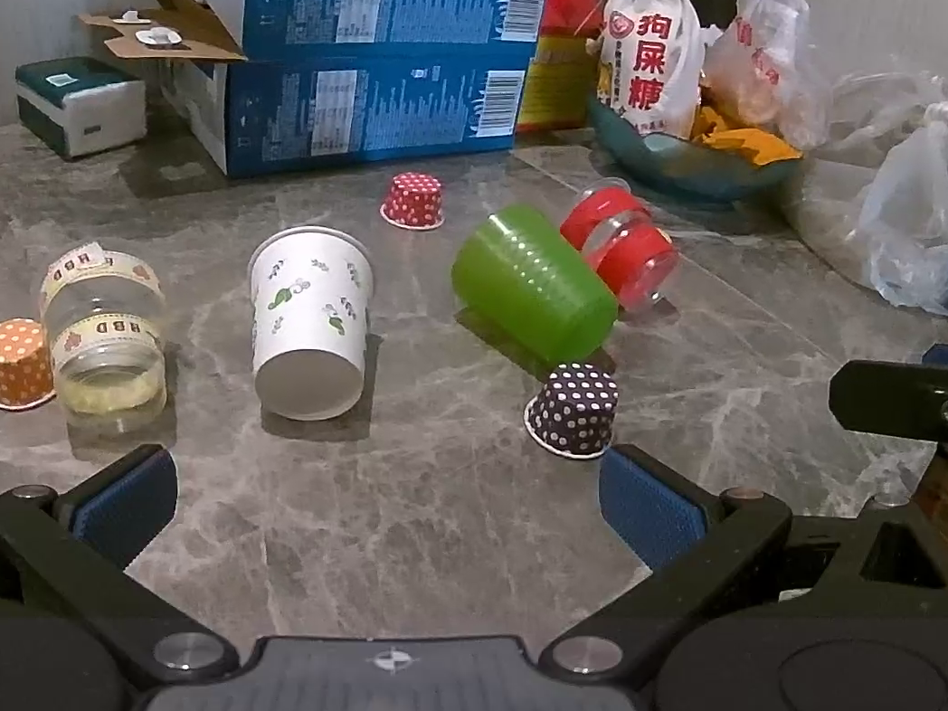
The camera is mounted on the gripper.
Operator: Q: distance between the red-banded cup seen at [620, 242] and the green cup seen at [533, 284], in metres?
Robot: 0.10 metres
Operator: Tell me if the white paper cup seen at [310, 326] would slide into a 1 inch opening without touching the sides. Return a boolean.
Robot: false
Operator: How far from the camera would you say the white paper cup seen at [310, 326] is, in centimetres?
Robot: 30 centimetres
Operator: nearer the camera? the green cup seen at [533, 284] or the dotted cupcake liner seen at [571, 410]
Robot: the dotted cupcake liner
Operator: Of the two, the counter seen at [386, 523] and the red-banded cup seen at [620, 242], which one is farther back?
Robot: the red-banded cup
